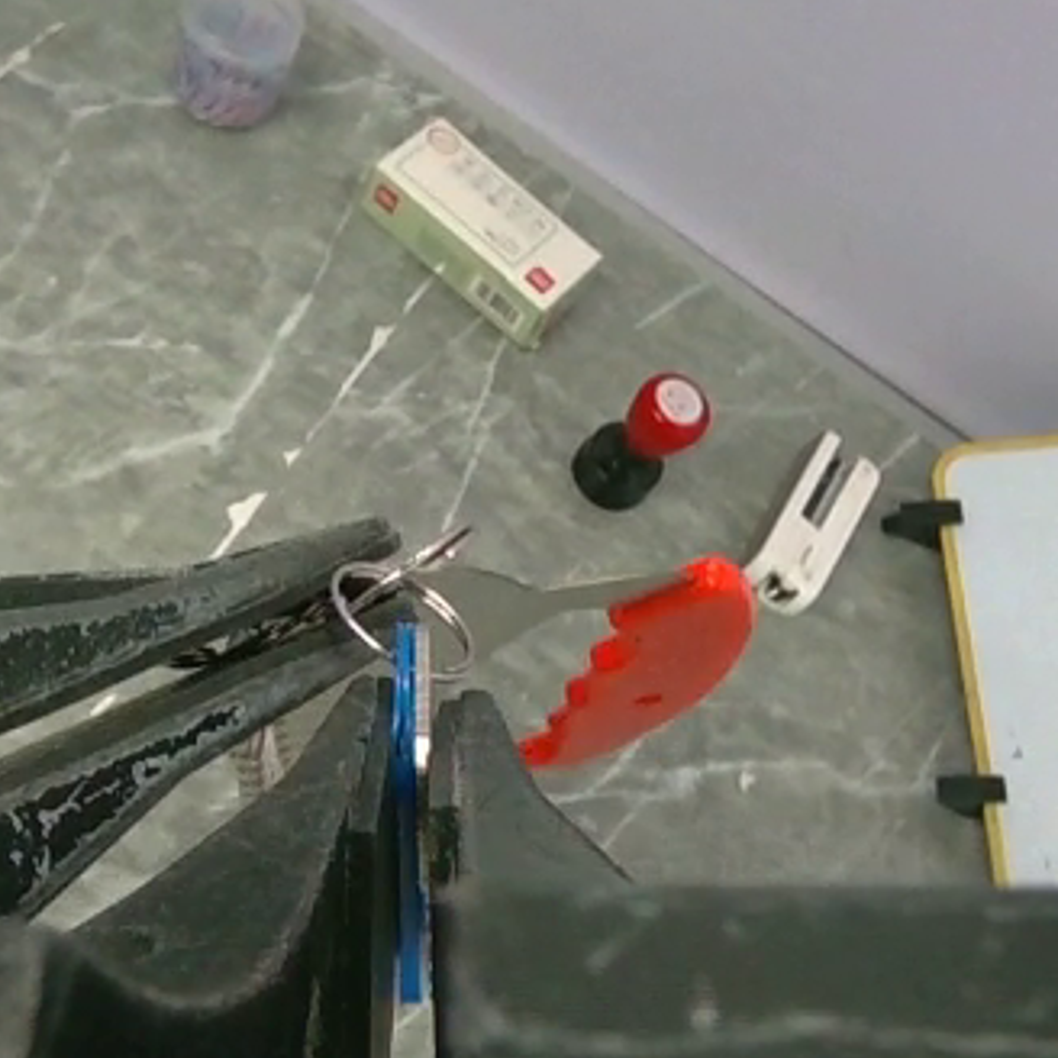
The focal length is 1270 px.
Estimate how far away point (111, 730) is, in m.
0.139
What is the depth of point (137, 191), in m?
0.603
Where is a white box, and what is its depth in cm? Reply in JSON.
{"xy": [488, 227], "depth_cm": 62.2}
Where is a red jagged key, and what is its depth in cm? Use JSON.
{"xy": [643, 662], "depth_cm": 22.7}
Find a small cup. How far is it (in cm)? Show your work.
Location: (237, 43)
Endpoints: (182, 45), (301, 45)
Size in the image = 301 - 182 = 119 px
Physical size ≈ 5.6 cm
Depth = focal length * physical size / size in the image = 1270 * 5.6 / 119 = 59.8 cm
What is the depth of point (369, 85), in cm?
68.2
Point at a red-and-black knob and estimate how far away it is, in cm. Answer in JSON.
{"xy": [653, 427], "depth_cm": 57.2}
